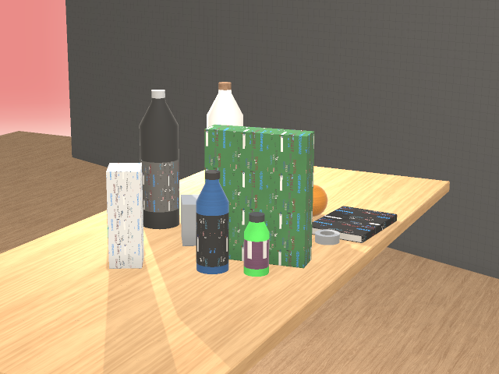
**The bottle at 212,226 is it farther from camera than the surface at 146,204?**
no

**The book at 355,223 is it farther from camera than the box at 266,186?**
yes

**The surface at 254,273 is it farther from camera than the surface at 428,201?**
no

**The surface at 139,222 is it farther from camera than the surface at 364,209?**
no

